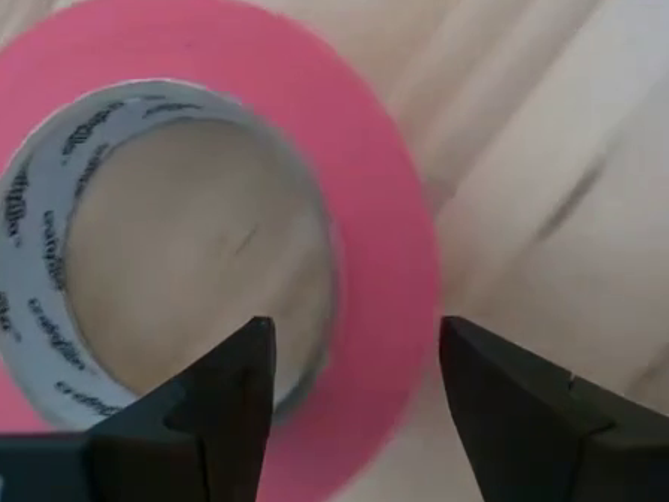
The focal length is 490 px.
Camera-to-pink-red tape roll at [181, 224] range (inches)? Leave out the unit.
4.7
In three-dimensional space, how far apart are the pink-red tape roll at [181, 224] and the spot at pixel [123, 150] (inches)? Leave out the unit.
1.0
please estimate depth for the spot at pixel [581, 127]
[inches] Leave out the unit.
4.1
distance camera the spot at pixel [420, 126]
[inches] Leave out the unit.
4.3
